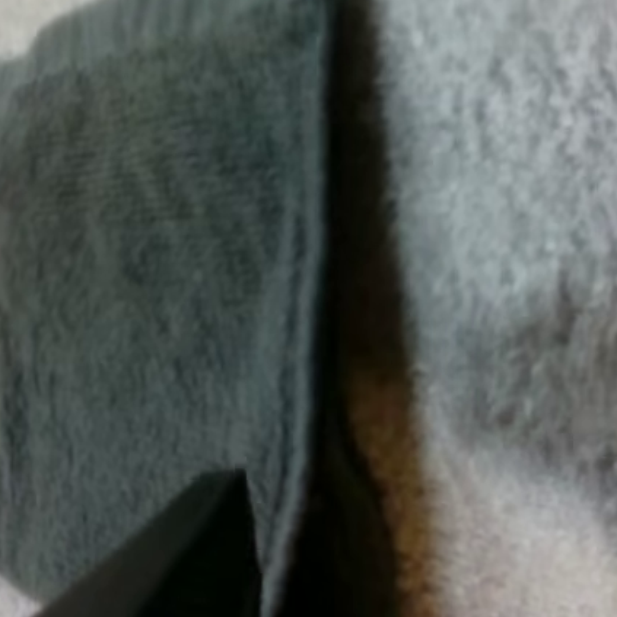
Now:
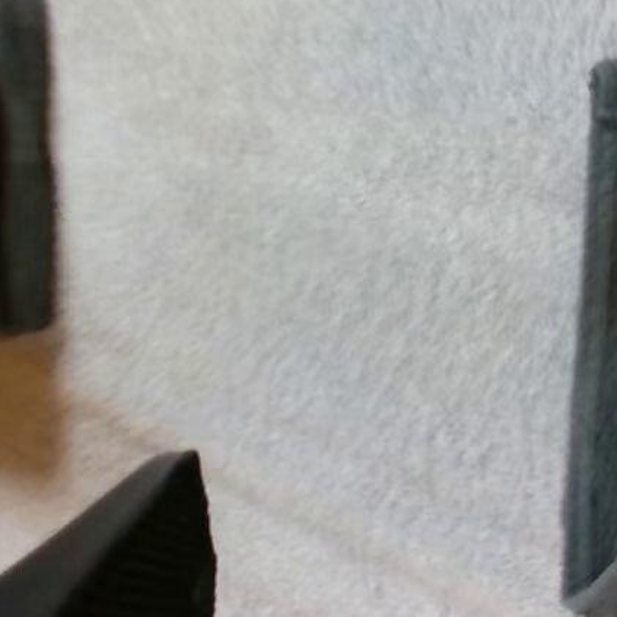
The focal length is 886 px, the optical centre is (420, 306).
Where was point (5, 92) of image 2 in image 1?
out of view
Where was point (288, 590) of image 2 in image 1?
out of view
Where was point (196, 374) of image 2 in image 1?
out of view
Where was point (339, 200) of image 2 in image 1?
out of view
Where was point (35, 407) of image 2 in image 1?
out of view
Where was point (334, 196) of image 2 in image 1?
out of view
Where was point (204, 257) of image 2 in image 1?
out of view
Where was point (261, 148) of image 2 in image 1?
out of view
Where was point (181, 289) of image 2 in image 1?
out of view
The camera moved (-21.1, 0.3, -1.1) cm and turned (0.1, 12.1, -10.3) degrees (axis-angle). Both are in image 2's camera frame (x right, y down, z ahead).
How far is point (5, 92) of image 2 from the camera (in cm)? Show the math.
In image 1: out of view, so can't triangulate
Depth: about 35.9 cm
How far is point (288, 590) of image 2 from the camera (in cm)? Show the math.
In image 1: out of view, so can't triangulate
Depth: about 32.5 cm
